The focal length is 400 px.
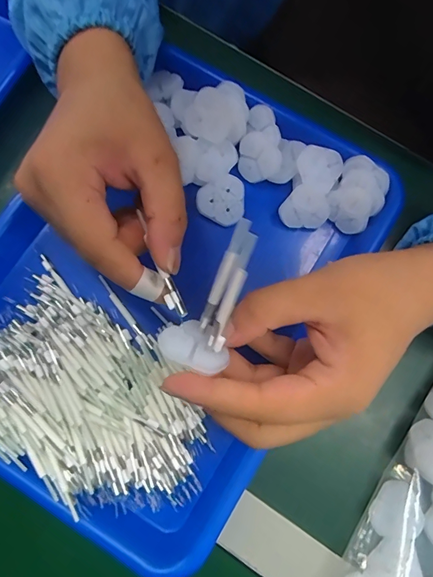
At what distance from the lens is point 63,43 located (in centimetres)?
25.1

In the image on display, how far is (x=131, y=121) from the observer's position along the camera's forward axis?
21.7cm

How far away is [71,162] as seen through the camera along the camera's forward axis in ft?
0.639

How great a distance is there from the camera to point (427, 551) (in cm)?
28.2

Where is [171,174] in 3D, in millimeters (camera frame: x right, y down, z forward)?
(-25, -62, 219)

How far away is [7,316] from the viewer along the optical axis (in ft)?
0.980

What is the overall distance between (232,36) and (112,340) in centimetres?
29.3

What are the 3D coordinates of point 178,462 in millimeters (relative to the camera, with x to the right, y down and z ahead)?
(-25, 116, 268)

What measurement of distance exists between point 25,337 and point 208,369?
0.156 metres

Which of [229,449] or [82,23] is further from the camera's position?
[229,449]

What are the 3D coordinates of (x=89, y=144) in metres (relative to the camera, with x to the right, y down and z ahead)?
(-0.064, -0.073, 0.202)

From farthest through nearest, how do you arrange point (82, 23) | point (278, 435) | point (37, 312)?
point (37, 312) > point (82, 23) > point (278, 435)

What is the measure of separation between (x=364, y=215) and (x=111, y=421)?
233 millimetres

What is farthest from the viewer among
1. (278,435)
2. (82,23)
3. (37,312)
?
(37,312)

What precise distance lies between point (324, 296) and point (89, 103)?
0.530 ft

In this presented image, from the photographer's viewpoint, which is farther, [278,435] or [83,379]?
[83,379]

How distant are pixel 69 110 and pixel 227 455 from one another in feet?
0.796

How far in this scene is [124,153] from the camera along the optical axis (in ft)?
0.701

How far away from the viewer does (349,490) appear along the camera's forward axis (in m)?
0.295

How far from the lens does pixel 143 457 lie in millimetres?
265

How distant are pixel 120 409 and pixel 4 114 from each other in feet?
0.849

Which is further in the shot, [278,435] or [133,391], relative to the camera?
[133,391]

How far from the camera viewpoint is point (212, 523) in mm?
261
